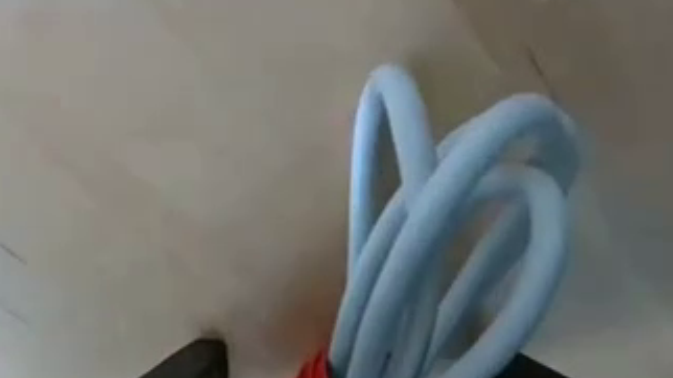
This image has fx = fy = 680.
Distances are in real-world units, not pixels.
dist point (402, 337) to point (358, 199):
0.7 inches
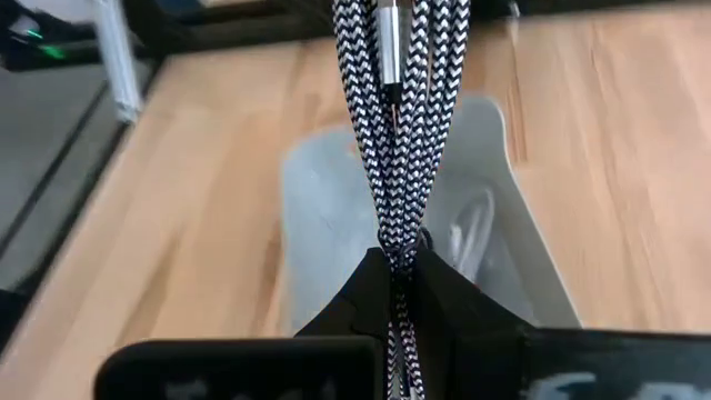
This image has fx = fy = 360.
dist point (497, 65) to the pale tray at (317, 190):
8.1 inches
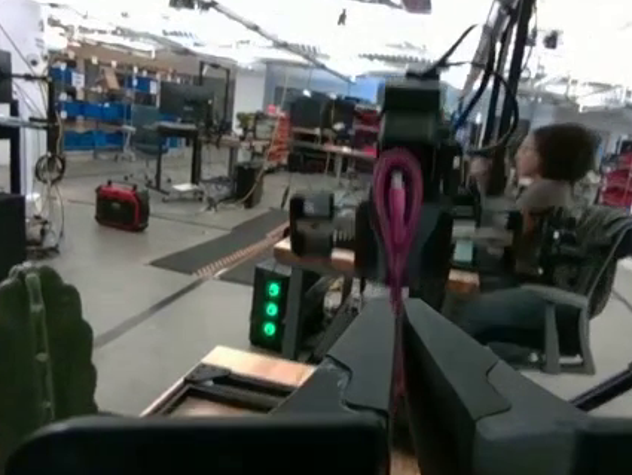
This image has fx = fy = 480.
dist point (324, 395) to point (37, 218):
171.5 inches
